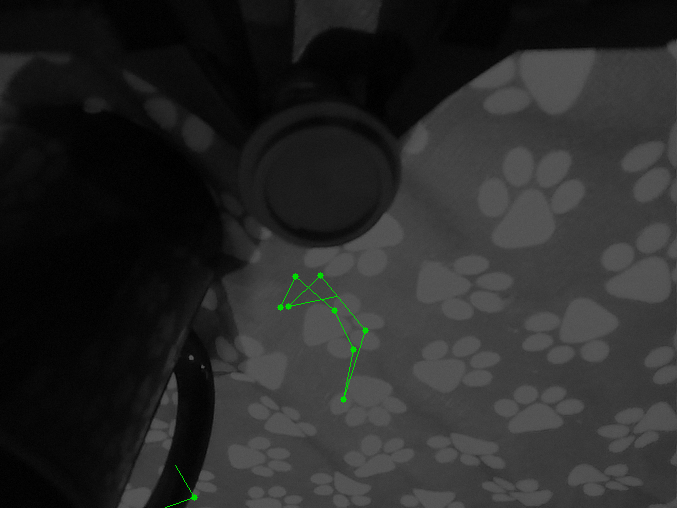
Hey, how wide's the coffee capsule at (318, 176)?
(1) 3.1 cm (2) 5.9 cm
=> 1
